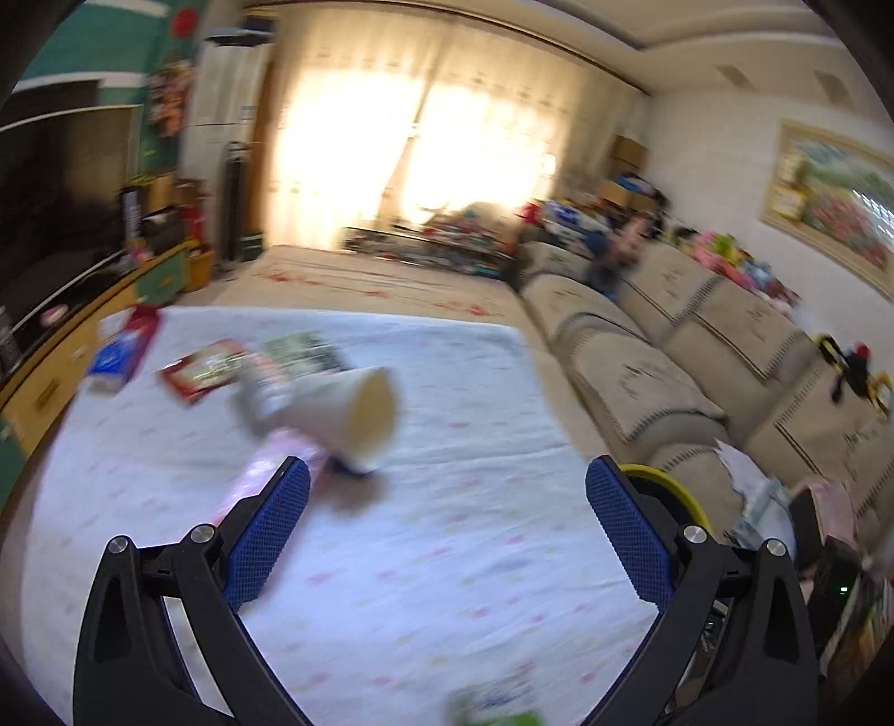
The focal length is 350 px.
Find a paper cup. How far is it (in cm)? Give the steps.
Location: (349, 409)
Endpoints: (338, 372), (341, 460)
Span in pixels = √((341 - 338)² + (460 - 372)²) = 88 px
True span ≈ 6.3 cm
Depth = focal length × true span / span in pixels = 350 × 6.3 / 88 = 25.1 cm
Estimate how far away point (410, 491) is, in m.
0.28
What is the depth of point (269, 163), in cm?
212.6
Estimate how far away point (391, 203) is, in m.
2.53
